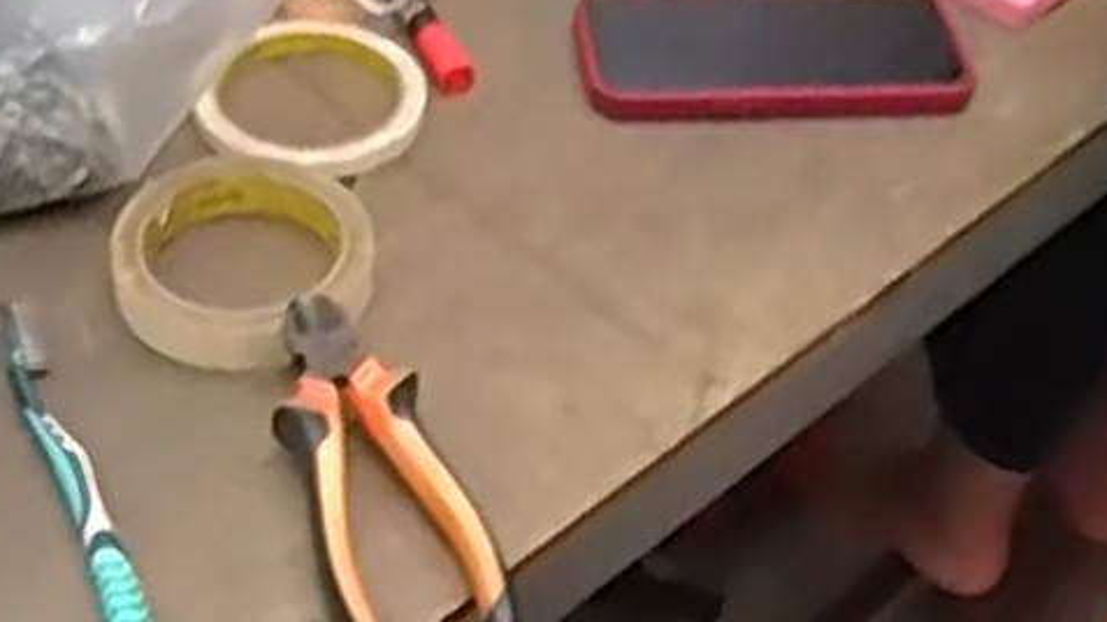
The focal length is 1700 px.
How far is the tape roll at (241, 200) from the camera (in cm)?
65.2
